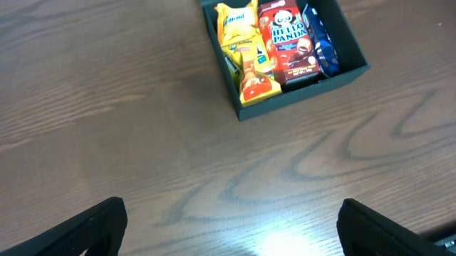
### Which way should the camera pan to bring the blue Cadbury Dairy Milk bar to the centre of the view, left or right? Answer in JSON.
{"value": "right"}

### Scanning this image right to left, as in Arabic, would you reach the blue Cadbury Dairy Milk bar after or before the centre? Answer in JSON.
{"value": "before"}

